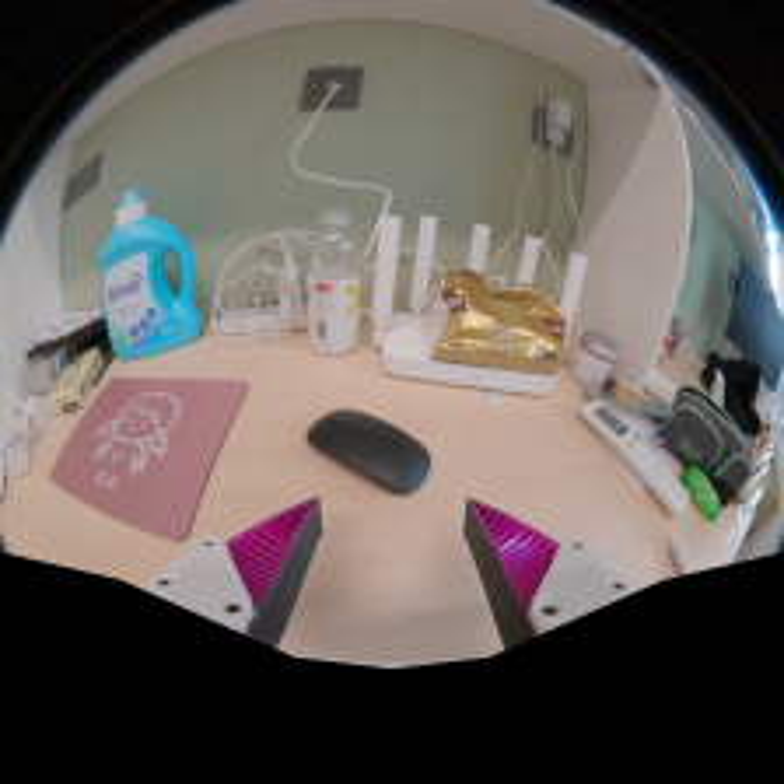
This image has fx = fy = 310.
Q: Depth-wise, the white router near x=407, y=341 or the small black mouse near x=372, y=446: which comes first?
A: The small black mouse is closer.
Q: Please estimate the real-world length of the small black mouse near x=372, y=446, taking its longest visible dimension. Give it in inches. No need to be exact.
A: around 4 inches
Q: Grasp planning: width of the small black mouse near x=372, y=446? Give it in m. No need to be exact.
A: Something like 0.04 meters.
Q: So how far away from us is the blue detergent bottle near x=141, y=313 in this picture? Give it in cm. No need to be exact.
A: Its depth is about 32 centimeters.
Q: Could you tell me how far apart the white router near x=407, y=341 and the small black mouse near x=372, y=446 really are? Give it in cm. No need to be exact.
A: Roughly 17 centimeters in a straight line.
